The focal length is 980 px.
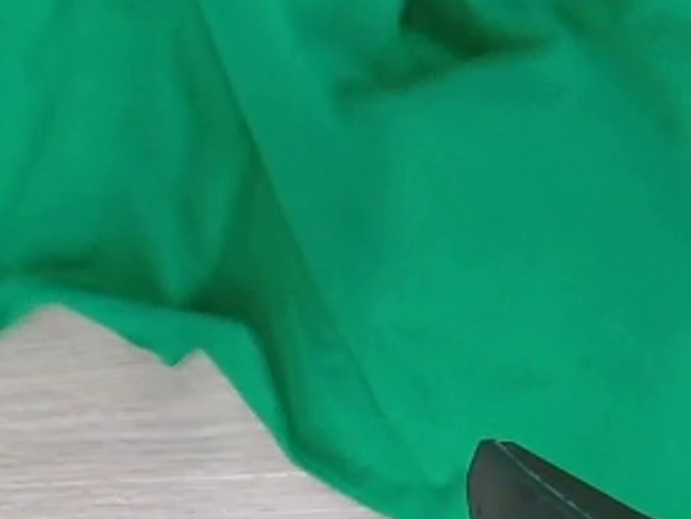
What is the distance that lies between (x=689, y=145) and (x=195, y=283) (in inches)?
5.69

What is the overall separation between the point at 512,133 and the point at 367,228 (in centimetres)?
4.8

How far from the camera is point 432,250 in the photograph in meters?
0.292

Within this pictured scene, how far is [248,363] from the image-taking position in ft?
0.969

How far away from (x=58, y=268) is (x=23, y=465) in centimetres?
6.7

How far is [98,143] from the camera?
29.3 cm

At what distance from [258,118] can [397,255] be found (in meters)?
0.057

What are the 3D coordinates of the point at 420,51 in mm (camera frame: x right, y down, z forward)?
(20, -58, 288)

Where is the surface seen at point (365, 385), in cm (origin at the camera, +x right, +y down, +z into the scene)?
(0.6, 3.8, 29.7)

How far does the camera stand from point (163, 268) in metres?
0.295

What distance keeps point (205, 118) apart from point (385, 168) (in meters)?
0.055

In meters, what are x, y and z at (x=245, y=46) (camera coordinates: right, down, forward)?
(-0.030, -0.062, 0.289)

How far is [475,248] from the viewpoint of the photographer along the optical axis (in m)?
0.292

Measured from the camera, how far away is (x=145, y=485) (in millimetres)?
305

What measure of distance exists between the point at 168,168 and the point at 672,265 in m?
0.147

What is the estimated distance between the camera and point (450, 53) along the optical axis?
0.288 metres

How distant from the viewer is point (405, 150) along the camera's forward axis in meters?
0.290

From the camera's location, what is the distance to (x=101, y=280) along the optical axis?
0.970ft
